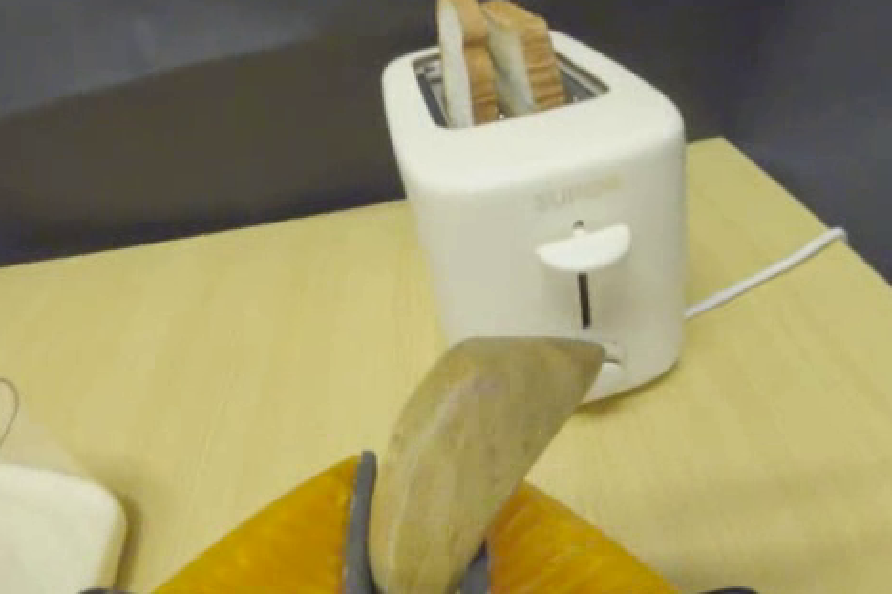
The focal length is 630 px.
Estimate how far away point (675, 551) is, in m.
0.21
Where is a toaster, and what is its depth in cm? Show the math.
Pixel: (552, 230)
Endpoints: (418, 236), (686, 201)
Span in the image = sqrt((686 - 418)^2 + (236 - 201)^2) = 270 px
Physical span: about 11.6 cm
Distance from the camera = focal length * physical span / span in the image = 630 * 11.6 / 270 = 27.1 cm
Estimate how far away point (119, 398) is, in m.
0.37
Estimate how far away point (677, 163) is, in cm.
24.3
